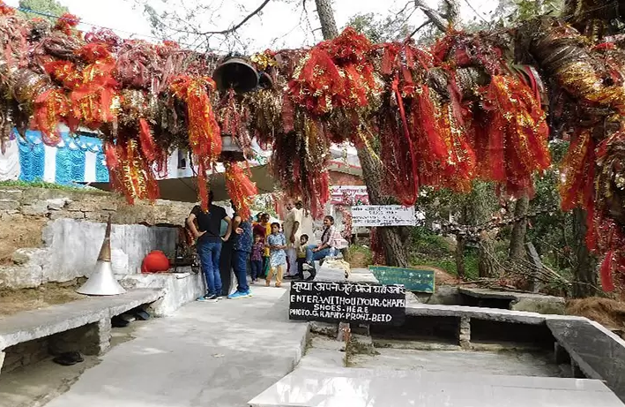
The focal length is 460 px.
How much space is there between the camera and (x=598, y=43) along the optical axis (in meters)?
2.96

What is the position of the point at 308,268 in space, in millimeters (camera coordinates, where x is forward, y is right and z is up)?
(10621, -82, -1512)

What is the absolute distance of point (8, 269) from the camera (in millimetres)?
5339

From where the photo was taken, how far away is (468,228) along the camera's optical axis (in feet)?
39.9

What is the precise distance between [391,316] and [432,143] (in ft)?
10.3

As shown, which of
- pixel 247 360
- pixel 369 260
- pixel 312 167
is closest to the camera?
pixel 312 167

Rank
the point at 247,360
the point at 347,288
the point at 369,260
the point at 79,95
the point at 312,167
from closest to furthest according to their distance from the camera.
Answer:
the point at 79,95, the point at 312,167, the point at 247,360, the point at 347,288, the point at 369,260

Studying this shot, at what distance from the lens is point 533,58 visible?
3.05 metres

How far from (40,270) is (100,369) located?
200cm

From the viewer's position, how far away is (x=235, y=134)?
3.09 meters

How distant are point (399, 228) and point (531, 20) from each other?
6571mm

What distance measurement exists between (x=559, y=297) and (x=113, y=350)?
325 inches

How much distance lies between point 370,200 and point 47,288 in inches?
216

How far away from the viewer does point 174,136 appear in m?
3.14

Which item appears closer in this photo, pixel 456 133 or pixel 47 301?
pixel 456 133

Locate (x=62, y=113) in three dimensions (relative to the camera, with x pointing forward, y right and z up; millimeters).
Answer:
(2798, -1525, 547)

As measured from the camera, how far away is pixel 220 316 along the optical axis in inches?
254

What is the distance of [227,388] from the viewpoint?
152 inches

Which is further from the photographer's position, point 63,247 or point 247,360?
point 63,247

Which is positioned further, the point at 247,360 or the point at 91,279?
the point at 91,279

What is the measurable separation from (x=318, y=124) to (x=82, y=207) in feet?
29.8

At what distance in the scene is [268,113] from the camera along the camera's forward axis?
10.1ft

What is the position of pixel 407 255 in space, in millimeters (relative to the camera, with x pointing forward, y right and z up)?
(9182, 1899, -1040)
